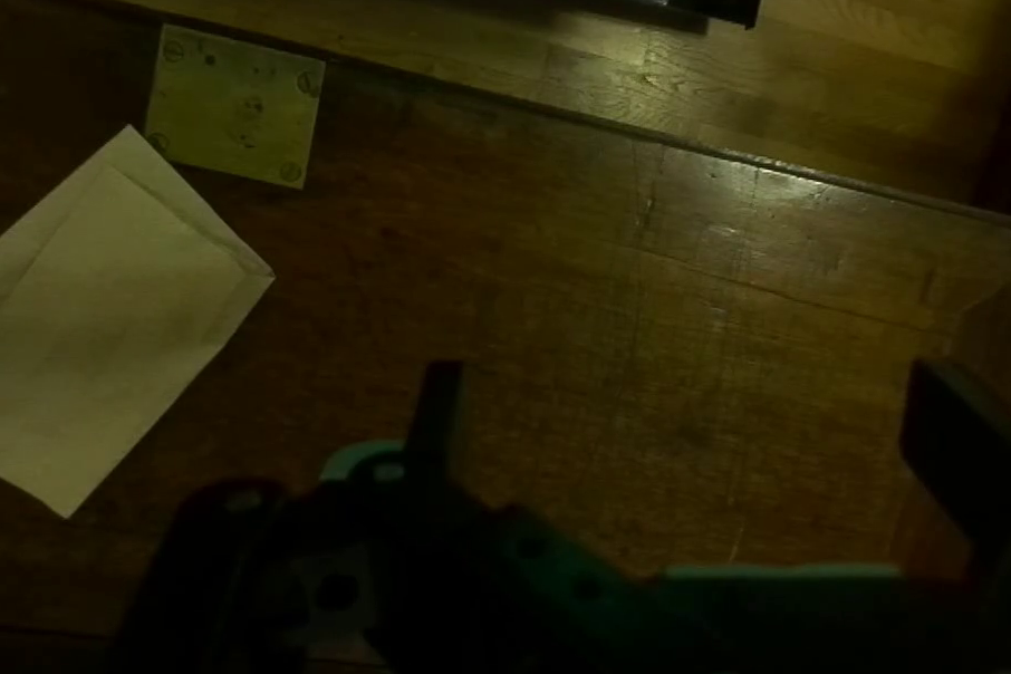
### If someone subtracted the length of the metal plate at (x=237, y=106) from the length of the folded paper at (x=97, y=325) and got a negative number, did they make an error? Answer in JSON.
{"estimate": "yes"}

### If the metal plate at (x=237, y=106) swapped spots with whatever lies at the centre of the frame, would the centre item head right or left? Answer in JSON.
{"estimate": "left"}

### Hit the folded paper at (x=97, y=325) from its left side, as seen in the image: would it move toward the picture's middle? Answer in JSON.
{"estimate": "yes"}

